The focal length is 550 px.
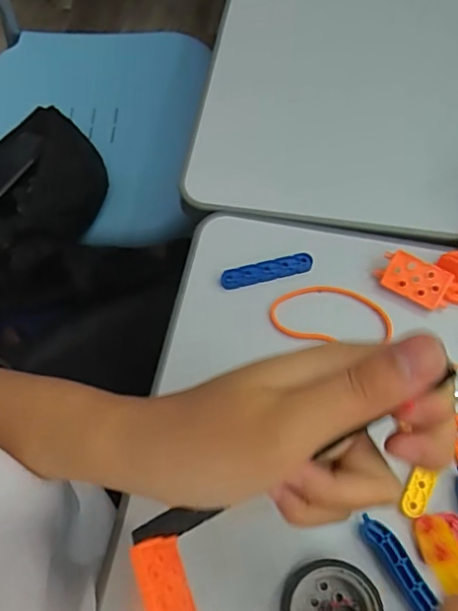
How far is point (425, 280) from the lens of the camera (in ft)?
1.162

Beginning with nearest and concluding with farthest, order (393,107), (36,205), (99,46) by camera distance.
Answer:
(36,205) → (393,107) → (99,46)

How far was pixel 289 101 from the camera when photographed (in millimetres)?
785

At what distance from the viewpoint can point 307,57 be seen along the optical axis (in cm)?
73.7

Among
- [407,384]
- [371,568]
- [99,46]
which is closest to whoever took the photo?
[407,384]

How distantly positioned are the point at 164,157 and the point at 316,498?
71.4cm

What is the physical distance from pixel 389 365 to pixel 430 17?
64.2 centimetres

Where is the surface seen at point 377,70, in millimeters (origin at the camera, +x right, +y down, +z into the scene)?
(200, -315, 745)

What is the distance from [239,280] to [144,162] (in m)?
0.539

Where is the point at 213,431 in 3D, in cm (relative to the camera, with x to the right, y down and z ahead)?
(-0.5, 4.2, 18.3)

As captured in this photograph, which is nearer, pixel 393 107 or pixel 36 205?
pixel 36 205

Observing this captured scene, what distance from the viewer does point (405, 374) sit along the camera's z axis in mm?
180

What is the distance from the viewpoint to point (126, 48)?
0.897 metres

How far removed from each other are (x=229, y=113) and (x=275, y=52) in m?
0.107

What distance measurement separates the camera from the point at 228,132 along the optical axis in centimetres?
81.8

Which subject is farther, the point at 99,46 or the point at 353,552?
the point at 99,46

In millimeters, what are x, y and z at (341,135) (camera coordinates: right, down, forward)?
(167, -252, 822)

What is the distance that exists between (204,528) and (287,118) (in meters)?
0.650

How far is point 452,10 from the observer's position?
660 mm

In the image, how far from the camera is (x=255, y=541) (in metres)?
0.294

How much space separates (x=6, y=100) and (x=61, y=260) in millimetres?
414

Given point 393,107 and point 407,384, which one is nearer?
point 407,384

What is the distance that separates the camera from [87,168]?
742 millimetres
